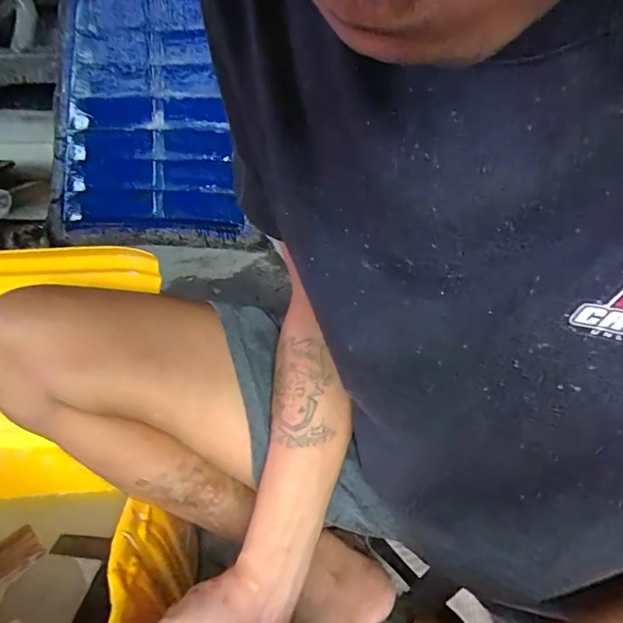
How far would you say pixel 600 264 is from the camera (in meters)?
0.15

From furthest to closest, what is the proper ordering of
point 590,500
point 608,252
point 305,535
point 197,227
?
point 197,227, point 305,535, point 590,500, point 608,252

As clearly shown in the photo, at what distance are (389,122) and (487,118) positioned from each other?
4.1 centimetres

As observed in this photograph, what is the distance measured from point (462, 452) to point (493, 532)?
1.73 inches

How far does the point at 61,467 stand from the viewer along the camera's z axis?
1.856 ft

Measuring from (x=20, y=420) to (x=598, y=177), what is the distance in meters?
0.44

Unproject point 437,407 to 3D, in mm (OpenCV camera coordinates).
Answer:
(68, 51, 244)

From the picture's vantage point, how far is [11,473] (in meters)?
0.56

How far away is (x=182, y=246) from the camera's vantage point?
4.489 ft

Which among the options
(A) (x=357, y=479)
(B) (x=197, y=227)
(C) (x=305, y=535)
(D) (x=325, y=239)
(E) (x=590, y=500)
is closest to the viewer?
(E) (x=590, y=500)

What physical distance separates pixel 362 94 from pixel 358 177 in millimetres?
38

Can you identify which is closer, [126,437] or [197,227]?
[126,437]

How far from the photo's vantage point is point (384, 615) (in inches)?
19.64

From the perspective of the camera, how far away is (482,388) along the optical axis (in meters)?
0.21

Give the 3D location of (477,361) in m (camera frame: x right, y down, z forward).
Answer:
(0.074, 0.022, 0.200)

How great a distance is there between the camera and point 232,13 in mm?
238

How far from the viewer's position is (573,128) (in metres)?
0.15

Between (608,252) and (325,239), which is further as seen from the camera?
(325,239)

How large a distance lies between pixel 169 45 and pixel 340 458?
1329 millimetres

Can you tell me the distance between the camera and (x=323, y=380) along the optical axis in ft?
1.26

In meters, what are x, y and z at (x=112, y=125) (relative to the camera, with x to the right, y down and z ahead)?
(-0.588, -0.550, 1.312)

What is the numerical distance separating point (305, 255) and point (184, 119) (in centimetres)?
125.7
